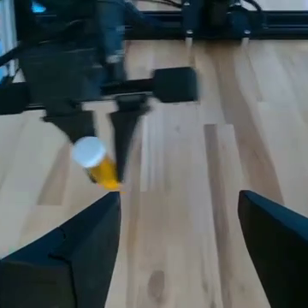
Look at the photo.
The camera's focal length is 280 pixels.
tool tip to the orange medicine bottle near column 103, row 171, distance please about 0.160m
